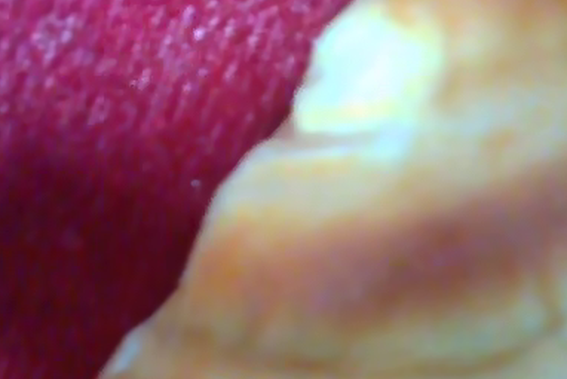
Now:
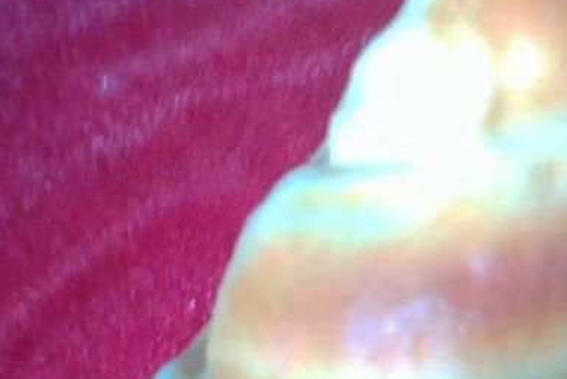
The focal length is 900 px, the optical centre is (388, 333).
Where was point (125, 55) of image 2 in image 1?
out of view
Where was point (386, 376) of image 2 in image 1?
moved
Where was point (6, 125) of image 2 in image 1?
out of view
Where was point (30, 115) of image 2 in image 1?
out of view
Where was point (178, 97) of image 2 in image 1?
out of view
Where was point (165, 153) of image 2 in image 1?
out of view
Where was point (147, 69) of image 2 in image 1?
out of view
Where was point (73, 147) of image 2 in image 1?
out of view
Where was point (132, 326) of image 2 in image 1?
out of view
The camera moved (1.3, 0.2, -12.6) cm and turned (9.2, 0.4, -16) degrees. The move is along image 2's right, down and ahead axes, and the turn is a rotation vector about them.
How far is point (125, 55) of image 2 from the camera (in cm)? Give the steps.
Match in image 1: out of view, so can't triangulate
Depth ≈ 21.5 cm
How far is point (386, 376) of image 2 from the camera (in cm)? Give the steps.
Match in image 1: it moved, so can't triangulate
Depth ≈ 7.6 cm
